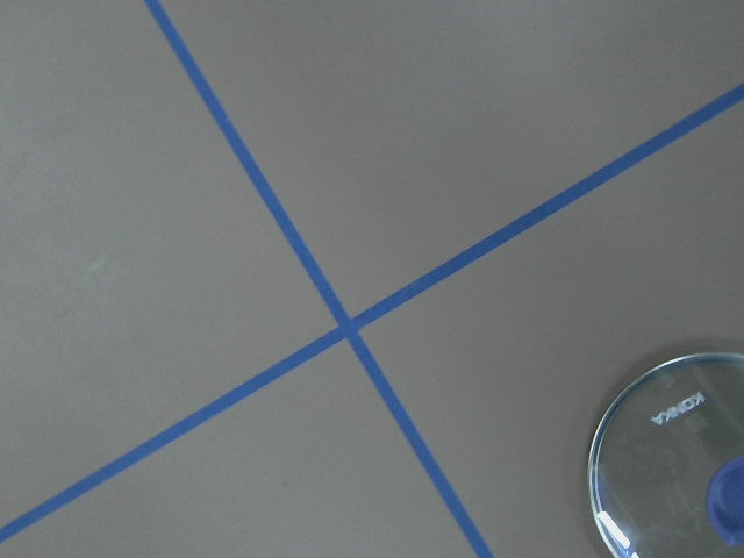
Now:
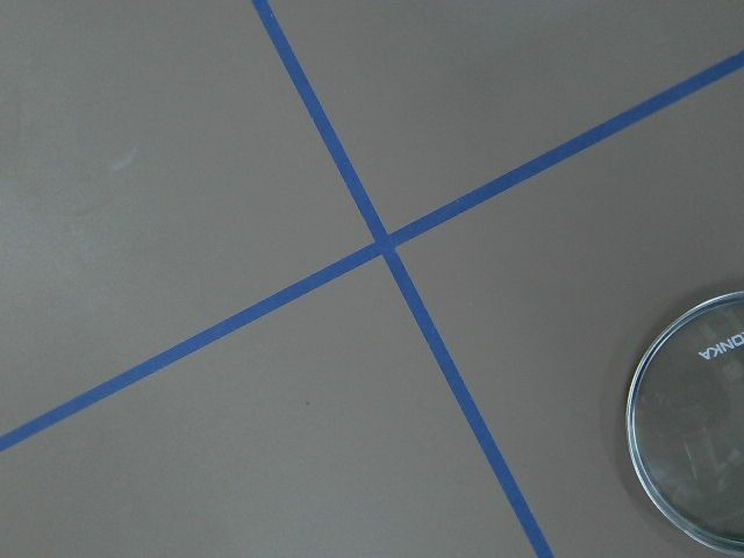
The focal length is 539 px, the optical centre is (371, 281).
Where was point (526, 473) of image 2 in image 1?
[496, 539]
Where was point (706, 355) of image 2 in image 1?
[658, 420]
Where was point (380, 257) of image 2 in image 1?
[345, 340]
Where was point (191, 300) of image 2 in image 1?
[169, 391]
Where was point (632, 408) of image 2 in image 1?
[592, 472]
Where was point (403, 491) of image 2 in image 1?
out of view
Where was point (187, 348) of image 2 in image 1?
[168, 437]
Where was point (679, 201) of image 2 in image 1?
[623, 272]
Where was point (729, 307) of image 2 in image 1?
[677, 370]
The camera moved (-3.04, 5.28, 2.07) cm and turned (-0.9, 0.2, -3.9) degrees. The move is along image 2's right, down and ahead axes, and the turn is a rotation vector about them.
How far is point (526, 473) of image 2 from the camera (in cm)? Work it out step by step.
In image 1: (496, 539)
Lens distortion: small
Without the rotation = (496, 539) rotated by (0.9, -0.2, 3.9) degrees = (476, 536)
Shift in y = 536 - 473 = 63 px
Pixels from centre = 536 - 281 = 255 px
Depth = (focal length * move down - pixels from centre * move ahead) / shift = (539 * 5.28 - 255 * 2.07) / 63 = (2845.92 - 527.85) / 63 = 2318.07 / 63 = 36.8 cm
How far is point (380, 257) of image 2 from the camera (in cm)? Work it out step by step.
In image 1: (345, 340)
Lens distortion: small
Without the rotation = (345, 340) rotated by (0.9, -0.2, 3.9) degrees = (339, 329)
Shift in y = 329 - 257 = 72 px
Pixels from centre = 329 - 281 = 48 px
Depth = (focal length * move down - pixels from centre * move ahead) / shift = (539 * 5.28 - 48 * 2.07) / 72 = (2845.92 - 99.36) / 72 = 2746.56 / 72 = 38.1 cm
